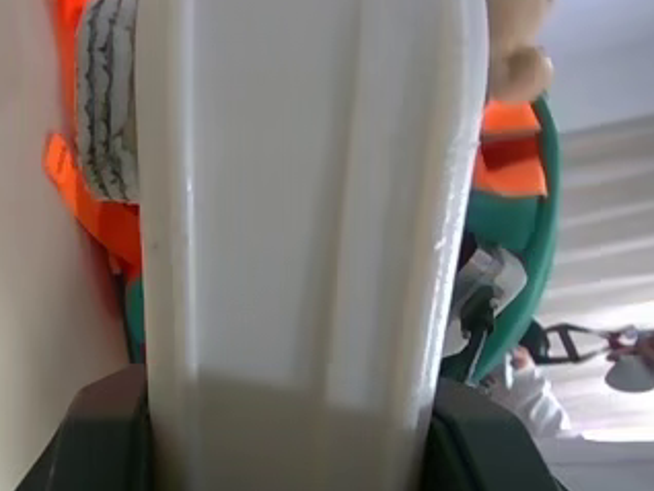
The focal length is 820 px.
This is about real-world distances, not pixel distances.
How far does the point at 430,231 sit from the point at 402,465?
2.2cm

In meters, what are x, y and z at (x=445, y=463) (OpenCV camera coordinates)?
(0.010, 0.020, 0.073)

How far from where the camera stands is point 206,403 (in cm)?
7.2

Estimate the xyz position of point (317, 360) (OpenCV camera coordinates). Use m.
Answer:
(-0.001, 0.010, 0.073)

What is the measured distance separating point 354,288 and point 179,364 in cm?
1.7

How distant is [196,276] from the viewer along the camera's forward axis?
0.07 meters

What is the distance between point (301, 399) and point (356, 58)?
31mm

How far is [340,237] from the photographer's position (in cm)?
7.4

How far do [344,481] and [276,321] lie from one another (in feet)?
0.05

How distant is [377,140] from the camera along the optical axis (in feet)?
0.24

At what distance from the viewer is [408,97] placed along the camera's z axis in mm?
75

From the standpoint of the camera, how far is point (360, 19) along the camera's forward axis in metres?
0.07

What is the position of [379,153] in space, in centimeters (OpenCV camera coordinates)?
(0.4, -0.8, 7.4)

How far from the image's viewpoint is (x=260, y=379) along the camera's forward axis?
72mm

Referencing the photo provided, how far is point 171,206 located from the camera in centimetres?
7.2

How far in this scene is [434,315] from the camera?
0.242 ft
